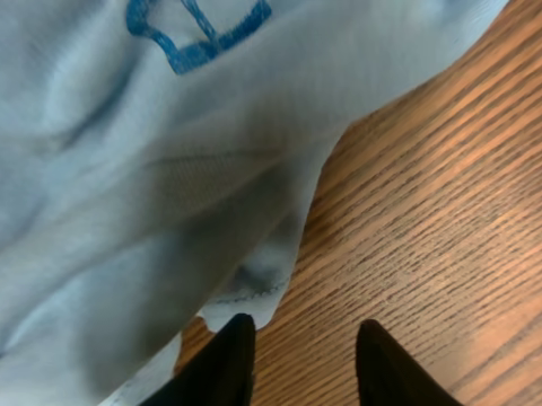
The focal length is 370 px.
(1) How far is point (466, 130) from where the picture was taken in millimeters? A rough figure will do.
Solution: 101
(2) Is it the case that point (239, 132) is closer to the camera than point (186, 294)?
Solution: yes
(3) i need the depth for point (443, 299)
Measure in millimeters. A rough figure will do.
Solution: 120
